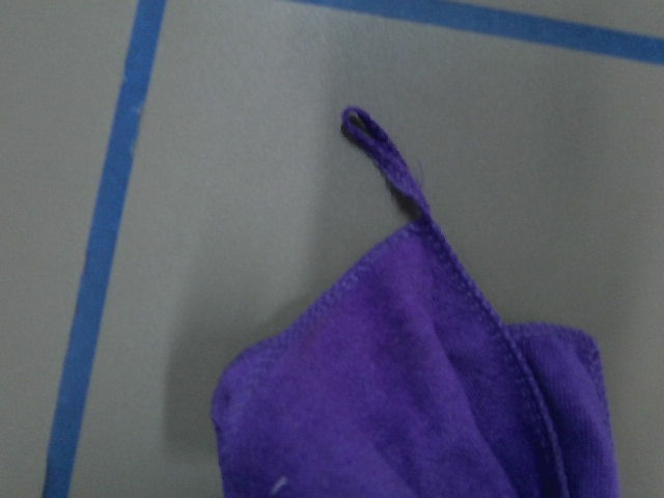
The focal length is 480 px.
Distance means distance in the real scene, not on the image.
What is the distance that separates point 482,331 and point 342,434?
59 millimetres

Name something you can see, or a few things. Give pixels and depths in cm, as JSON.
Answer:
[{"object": "towel", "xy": [415, 394], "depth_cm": 16.2}]

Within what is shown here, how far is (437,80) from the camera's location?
0.563 ft

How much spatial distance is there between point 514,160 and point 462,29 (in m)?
0.051

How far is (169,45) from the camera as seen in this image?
171 millimetres

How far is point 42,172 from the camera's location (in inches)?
6.63

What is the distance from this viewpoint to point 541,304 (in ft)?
0.555

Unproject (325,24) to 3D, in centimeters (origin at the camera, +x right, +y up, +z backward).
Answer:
(-0.3, 8.0, -17.2)

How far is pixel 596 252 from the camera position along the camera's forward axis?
0.558 feet

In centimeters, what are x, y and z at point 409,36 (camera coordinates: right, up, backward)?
(2.7, 7.6, -17.2)

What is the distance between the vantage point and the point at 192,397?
0.545ft

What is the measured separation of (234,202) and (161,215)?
0.086 feet

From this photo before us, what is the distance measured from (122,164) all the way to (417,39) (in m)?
0.114

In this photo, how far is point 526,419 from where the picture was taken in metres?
0.163

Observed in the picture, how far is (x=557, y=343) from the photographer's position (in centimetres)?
16.5
